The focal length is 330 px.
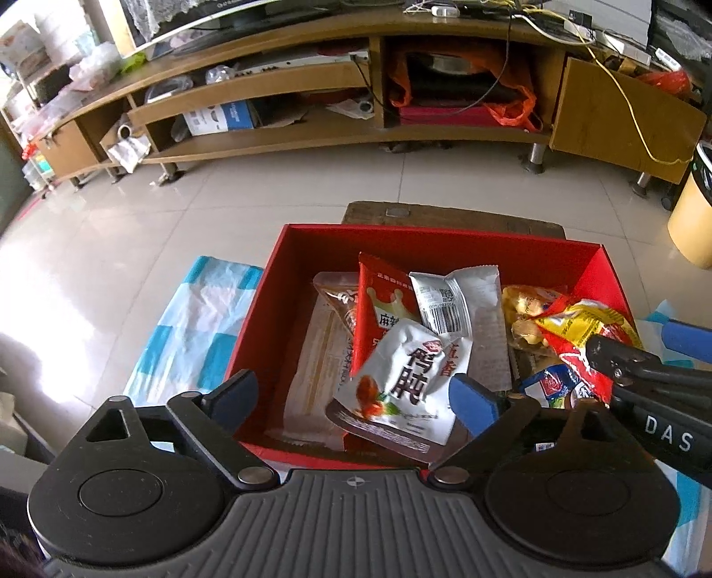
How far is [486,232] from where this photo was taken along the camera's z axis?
0.248 metres

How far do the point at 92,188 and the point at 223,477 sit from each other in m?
1.645

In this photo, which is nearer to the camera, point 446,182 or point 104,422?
point 104,422

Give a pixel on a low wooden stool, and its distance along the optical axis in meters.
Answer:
[444, 216], 0.372 meters

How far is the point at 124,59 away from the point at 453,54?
1.205 meters

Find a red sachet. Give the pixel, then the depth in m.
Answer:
(378, 311), 0.217 m

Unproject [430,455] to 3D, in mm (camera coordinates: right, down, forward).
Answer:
(40, 82, 161)

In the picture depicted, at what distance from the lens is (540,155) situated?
0.712 metres

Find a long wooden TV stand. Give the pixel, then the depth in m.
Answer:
[311,133], 0.742 m

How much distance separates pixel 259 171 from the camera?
0.876 meters

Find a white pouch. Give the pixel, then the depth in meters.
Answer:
(400,391), 0.182 meters

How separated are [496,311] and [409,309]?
62 millimetres

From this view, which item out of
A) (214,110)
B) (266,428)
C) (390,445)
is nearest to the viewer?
(390,445)

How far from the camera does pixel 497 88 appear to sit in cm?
59.2

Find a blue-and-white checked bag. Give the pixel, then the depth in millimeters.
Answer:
[195,329], 297 millimeters

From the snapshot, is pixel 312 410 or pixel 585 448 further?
pixel 312 410

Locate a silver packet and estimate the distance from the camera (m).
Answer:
(450,302), 0.217 m

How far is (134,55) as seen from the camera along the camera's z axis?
819 mm

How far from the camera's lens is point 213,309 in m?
0.309

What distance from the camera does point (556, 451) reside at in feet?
0.206

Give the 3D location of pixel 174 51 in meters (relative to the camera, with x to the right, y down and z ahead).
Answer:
(-0.582, -0.805, 0.724)

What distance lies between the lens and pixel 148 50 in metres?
0.813

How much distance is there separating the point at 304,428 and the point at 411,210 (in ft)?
0.910
